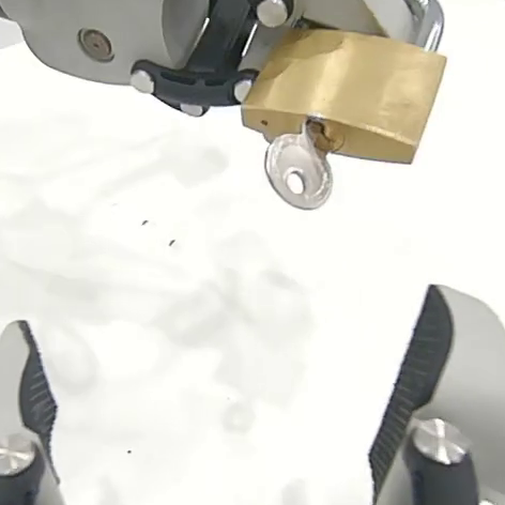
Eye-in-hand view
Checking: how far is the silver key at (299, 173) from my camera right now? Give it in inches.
5.2 in.
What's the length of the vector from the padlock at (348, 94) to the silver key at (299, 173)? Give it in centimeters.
2.3 cm.
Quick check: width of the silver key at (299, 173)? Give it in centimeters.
1.6 cm.
